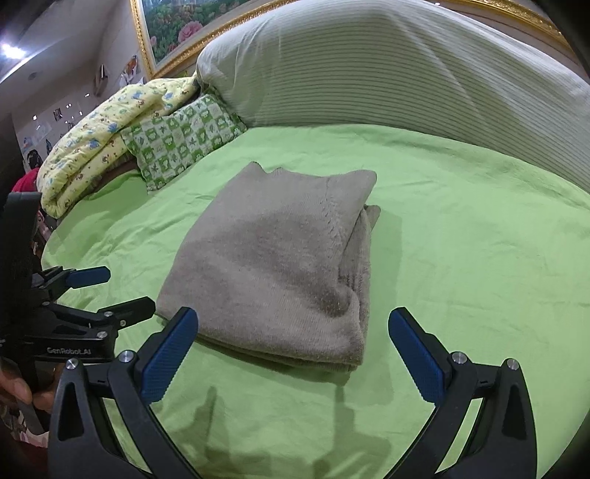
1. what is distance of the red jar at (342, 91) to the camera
no red jar visible
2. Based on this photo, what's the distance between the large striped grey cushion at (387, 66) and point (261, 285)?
~0.449 m
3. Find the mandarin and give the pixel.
not in view
